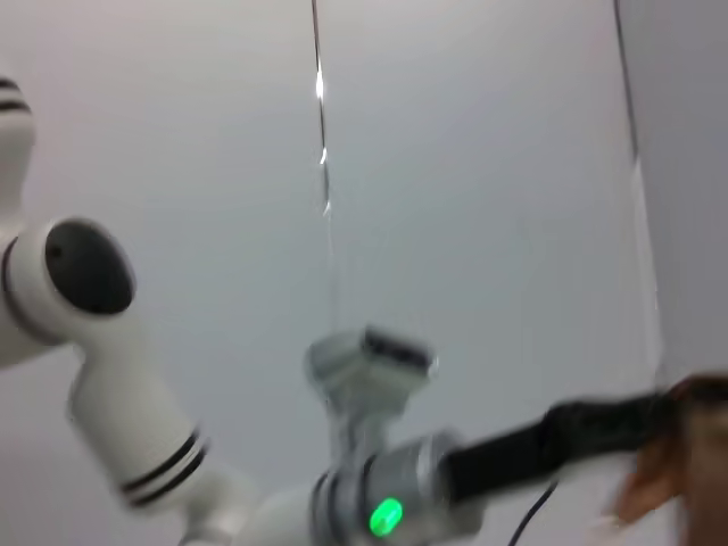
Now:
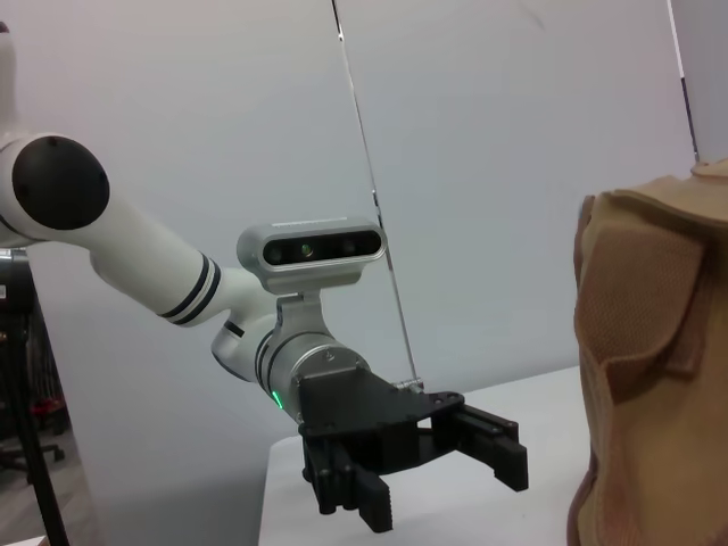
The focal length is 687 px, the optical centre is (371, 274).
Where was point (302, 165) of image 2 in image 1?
[268, 320]
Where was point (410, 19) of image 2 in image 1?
[397, 197]
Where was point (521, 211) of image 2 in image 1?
[487, 399]
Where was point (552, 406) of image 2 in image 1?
out of view
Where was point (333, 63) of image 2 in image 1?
[317, 225]
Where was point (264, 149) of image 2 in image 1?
[232, 299]
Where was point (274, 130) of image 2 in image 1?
[246, 281]
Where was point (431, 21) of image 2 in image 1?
[418, 201]
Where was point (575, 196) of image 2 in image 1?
[542, 391]
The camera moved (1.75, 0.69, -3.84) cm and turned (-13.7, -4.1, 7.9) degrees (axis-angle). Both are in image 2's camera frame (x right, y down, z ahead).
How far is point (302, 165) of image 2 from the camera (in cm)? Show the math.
Match in image 1: (268, 320)
Lens distortion: small
Without the rotation = (268, 320) rotated by (13.7, 4.1, -7.9) degrees = (313, 166)
Disparity in x = 313 - 302 = 11 px
Pixels from centre = 313 - 371 = -58 px
Depth = (focal length × move right - pixels from centre × move ahead) / disparity = (687 × 1.75 - (-58) × (-3.84)) / 11 = (1202.25 - 222.72) / 11 = 979.53 / 11 = 89.0 cm
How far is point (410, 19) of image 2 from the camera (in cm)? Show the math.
Match in image 1: (397, 197)
Lens distortion: small
Without the rotation = (397, 197) rotated by (13.7, 4.1, -7.9) degrees = (426, 16)
Disparity in x = 426 - 410 = 16 px
Pixels from centre = 426 - 371 = 55 px
Depth = (focal length × move right - pixels from centre × move ahead) / disparity = (687 × 1.75 - 55 × (-3.84)) / 16 = (1202.25 - (-211.2)) / 16 = 1413.45 / 16 = 88.3 cm
